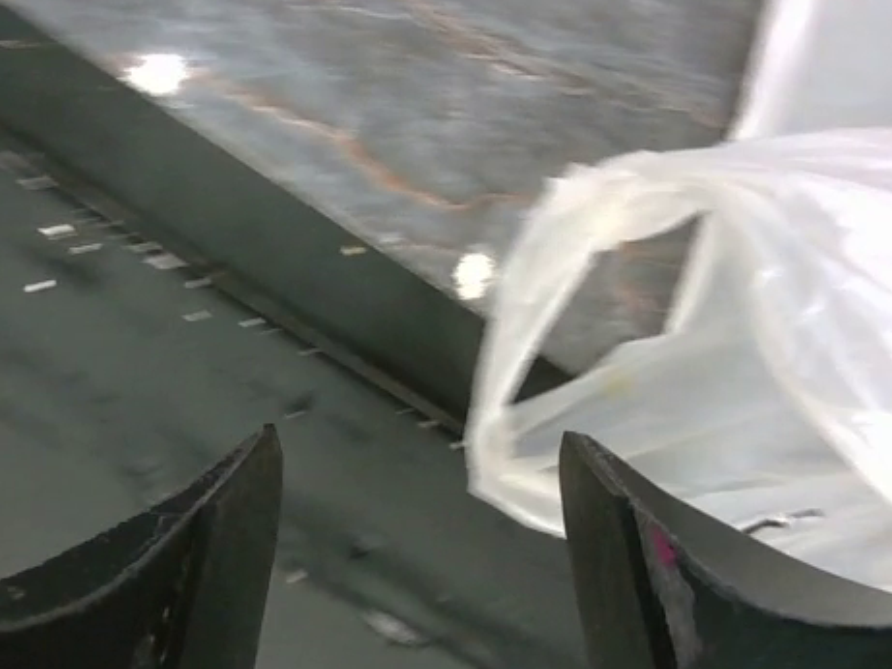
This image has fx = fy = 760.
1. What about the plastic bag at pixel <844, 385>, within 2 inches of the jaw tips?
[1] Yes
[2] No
[2]
